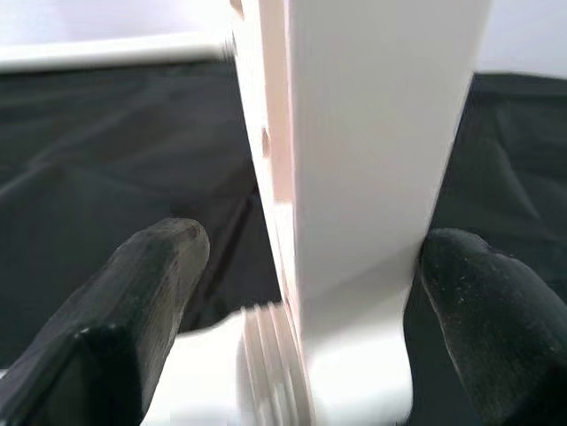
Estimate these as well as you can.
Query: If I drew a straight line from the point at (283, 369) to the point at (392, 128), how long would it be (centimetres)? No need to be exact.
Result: 7 centimetres
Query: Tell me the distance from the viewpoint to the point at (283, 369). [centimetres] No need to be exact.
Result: 10 centimetres
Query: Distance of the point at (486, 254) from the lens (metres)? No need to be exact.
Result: 0.08 metres
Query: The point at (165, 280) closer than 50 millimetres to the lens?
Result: no
